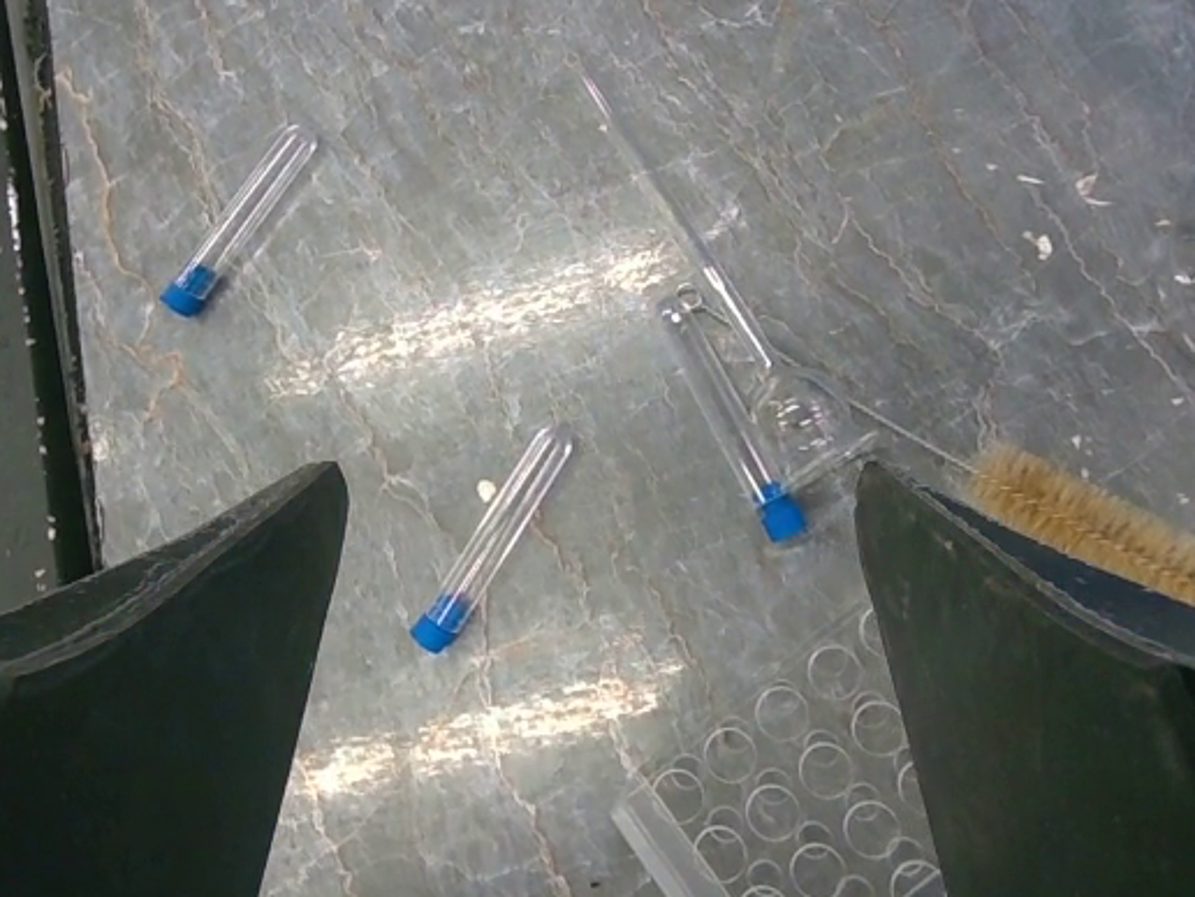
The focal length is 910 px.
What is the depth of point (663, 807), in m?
0.29
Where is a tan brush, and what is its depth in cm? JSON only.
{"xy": [1022, 490], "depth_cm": 27.1}
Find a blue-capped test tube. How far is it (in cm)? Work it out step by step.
Position in the image: (292, 149)
Edge pixels: (174, 311), (307, 130)
Size in the image = sqrt((307 - 174)^2 + (311 - 130)^2) = 225 px
Actual size ≈ 8.5 cm
Distance from the camera = focal length * actual size / size in the image = 910 * 8.5 / 225 = 34.4 cm
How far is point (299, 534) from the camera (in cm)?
13.0
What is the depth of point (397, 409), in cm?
32.4
